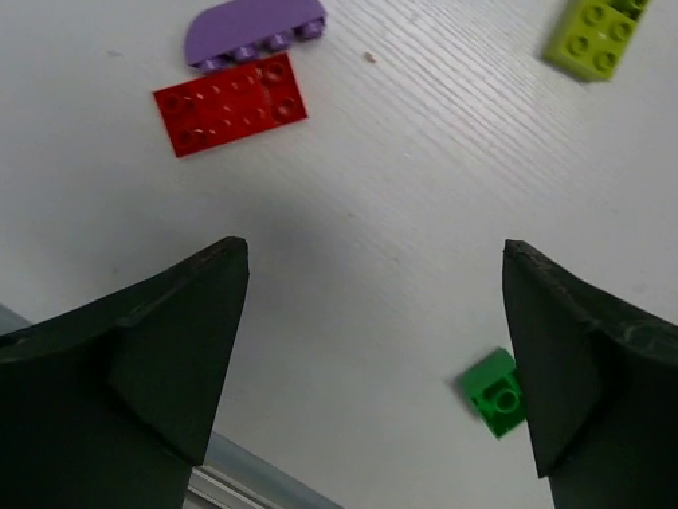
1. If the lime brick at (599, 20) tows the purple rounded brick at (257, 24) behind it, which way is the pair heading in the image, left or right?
Right
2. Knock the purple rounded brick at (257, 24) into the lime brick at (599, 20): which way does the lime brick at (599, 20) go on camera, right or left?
Right
